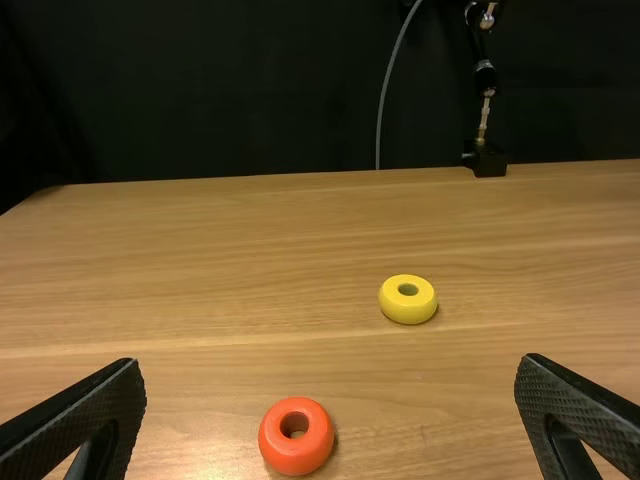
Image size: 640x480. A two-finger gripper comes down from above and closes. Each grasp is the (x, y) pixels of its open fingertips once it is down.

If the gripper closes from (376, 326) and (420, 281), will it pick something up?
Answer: Yes

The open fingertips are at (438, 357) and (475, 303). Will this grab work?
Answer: No

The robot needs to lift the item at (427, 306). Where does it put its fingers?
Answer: [[365, 300], [449, 311]]

